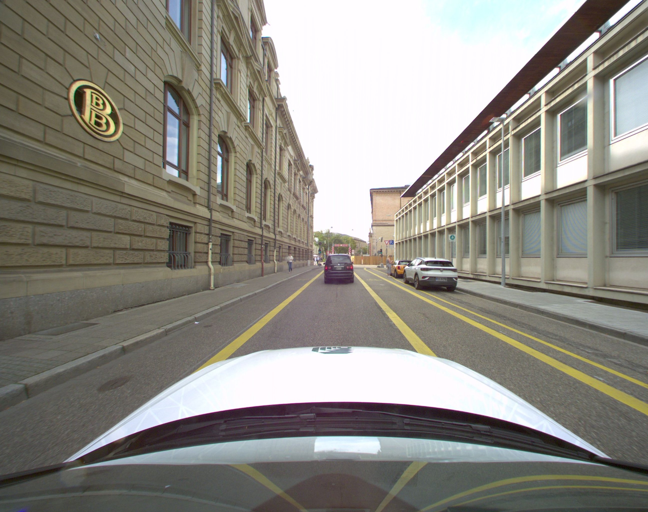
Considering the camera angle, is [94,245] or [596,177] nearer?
[94,245]

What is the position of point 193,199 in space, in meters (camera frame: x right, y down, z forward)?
(-5.39, -2.15, 9.70)

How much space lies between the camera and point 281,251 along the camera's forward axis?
24386 millimetres

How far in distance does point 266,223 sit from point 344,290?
10239 mm

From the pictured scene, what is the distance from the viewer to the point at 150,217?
7241 mm

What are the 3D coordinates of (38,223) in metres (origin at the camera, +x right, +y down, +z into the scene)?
(-5.43, -0.58, 4.54)

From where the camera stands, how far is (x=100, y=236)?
566 centimetres

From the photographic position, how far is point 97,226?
5.63 m

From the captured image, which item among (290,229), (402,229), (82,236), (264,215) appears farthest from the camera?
(402,229)

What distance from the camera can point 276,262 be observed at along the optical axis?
2139 centimetres

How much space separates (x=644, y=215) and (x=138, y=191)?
16181mm

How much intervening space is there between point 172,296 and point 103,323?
290cm

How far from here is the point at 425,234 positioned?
989 inches

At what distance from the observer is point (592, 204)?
27.4ft

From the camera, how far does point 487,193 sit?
46.9 ft

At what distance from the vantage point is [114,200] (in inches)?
239

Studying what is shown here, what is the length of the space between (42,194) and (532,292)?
611 inches

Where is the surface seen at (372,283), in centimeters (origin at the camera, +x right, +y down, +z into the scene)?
(257, 169, 1423)

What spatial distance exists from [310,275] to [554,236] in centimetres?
1652

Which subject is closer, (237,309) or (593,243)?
(237,309)

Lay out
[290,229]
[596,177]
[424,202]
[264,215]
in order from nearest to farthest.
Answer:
[596,177] → [264,215] → [424,202] → [290,229]

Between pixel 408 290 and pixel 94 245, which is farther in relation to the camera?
pixel 408 290

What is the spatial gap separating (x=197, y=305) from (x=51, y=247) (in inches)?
136
